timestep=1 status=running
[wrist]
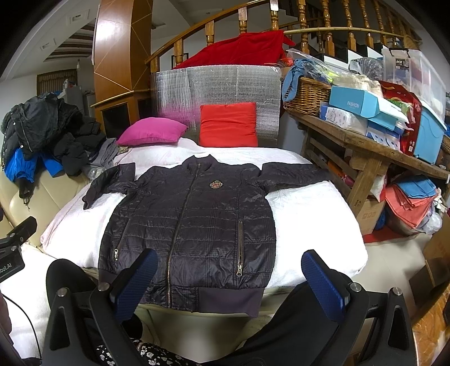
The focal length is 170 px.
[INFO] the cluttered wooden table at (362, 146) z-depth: 0.499 meters
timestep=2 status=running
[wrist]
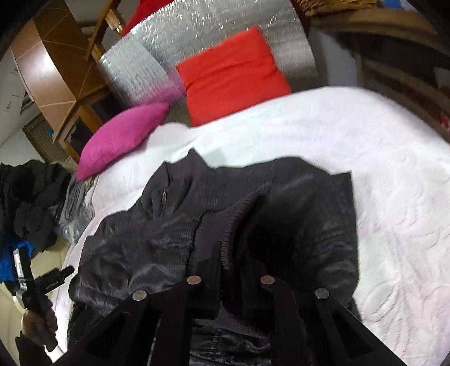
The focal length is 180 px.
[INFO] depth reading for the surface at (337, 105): 0.339 meters
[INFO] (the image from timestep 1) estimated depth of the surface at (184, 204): 0.527 meters
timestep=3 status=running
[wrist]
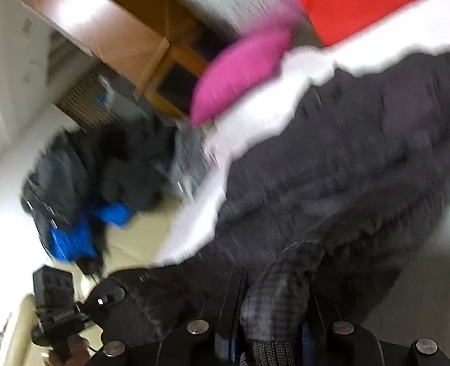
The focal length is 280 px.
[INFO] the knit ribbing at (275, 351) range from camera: 0.077 meters
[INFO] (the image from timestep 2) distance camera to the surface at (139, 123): 0.530 meters
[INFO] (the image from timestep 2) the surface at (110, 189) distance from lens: 0.561 meters
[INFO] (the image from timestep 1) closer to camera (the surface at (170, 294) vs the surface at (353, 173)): The surface at (170, 294)
